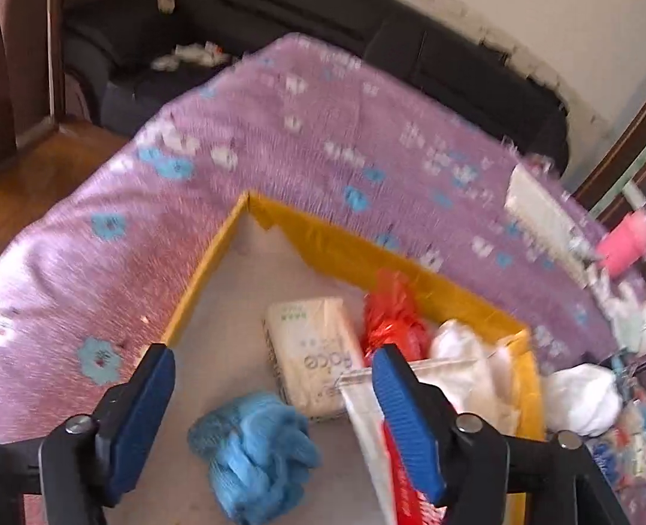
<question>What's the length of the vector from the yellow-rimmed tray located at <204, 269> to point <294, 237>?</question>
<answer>approx 7.1 centimeters</answer>
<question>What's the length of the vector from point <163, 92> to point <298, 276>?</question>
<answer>approx 94.9 centimeters</answer>
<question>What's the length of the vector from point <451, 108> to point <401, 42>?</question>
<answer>approx 33.7 centimeters</answer>
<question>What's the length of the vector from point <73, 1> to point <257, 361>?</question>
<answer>approx 126.7 centimeters</answer>
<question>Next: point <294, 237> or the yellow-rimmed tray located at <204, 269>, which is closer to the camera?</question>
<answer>The yellow-rimmed tray located at <204, 269> is closer to the camera.</answer>
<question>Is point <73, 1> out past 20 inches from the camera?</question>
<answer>yes</answer>
